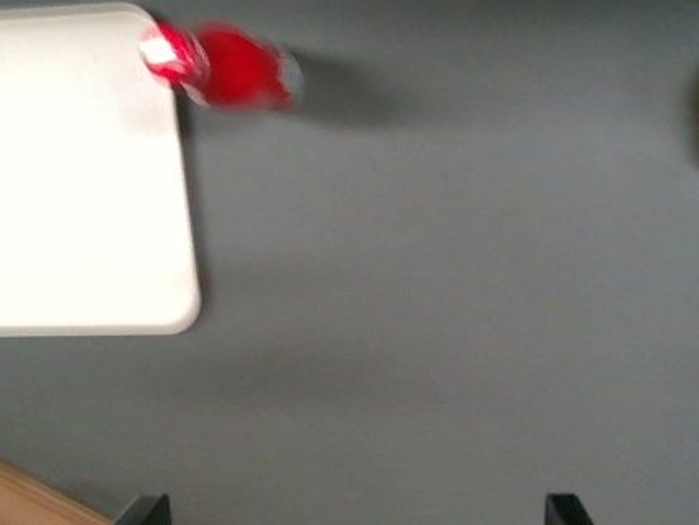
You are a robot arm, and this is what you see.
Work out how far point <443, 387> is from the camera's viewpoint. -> 54.5 cm.
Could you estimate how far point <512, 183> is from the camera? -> 49.9 cm.
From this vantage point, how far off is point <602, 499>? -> 54.7 cm.
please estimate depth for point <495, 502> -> 56.2 cm.
